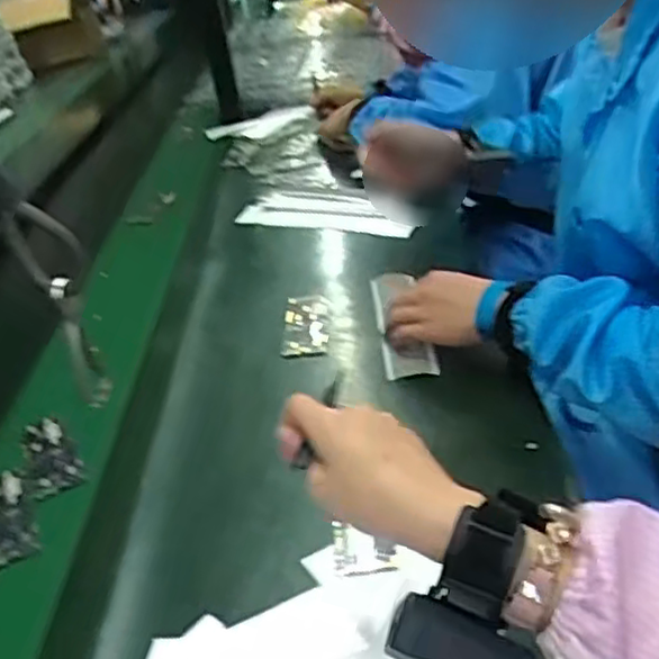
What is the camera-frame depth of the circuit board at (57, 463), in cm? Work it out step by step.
Edge pixels: (30, 423), (63, 492)
True size across the line of sight ≈ 7.1 cm
Size in the image = √((63 - 30)² + (492 - 423)²) = 76 px
Focal length ≈ 770 px
Depth = focal length × true size / size in the image = 770 × 7.1 / 76 = 71.9 cm
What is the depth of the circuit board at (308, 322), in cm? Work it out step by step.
Edge pixels: (305, 295), (305, 356)
True size across the line of sight ≈ 6.8 cm
Size in the image = 356 - 295 = 61 px
Depth = focal length × true size / size in the image = 770 × 6.8 / 61 = 85.8 cm
